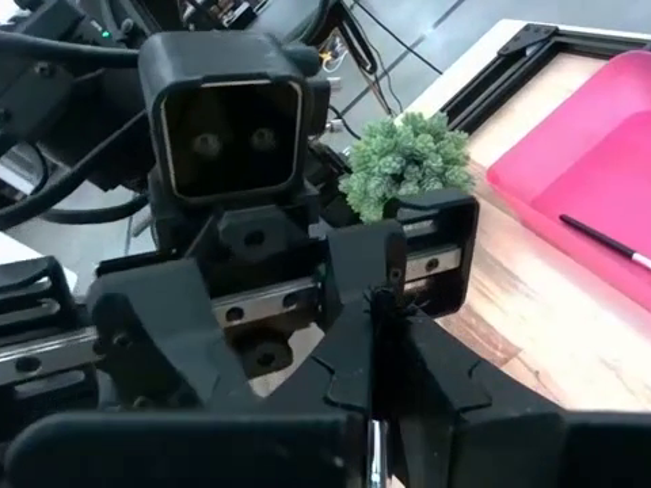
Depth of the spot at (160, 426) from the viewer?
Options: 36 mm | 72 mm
36 mm

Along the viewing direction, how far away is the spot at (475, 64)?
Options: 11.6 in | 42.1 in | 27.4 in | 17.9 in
27.4 in

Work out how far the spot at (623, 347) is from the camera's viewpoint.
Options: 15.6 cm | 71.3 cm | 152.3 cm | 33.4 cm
33.4 cm

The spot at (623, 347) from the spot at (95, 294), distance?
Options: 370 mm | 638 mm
370 mm

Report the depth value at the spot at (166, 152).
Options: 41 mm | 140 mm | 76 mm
140 mm

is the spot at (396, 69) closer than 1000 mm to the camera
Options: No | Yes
No

